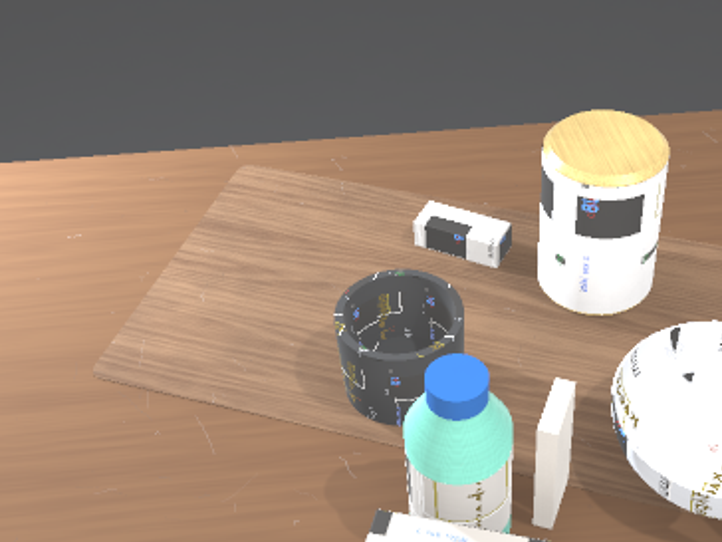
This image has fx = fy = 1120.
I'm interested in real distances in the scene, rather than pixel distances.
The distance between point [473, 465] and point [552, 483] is 0.059 m.
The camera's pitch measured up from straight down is 48 degrees.
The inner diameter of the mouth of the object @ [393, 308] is 0.064 m.
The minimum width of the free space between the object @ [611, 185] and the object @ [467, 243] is 0.025 m.
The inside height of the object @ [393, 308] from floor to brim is 0.050 m.
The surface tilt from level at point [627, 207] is 90 degrees.
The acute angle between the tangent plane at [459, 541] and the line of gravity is 90 degrees.
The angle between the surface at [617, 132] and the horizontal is 0 degrees.
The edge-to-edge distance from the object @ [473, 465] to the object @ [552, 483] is 0.012 m.
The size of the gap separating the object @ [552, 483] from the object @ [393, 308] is 0.072 m.
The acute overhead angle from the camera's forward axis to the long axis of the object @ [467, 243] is 58 degrees.
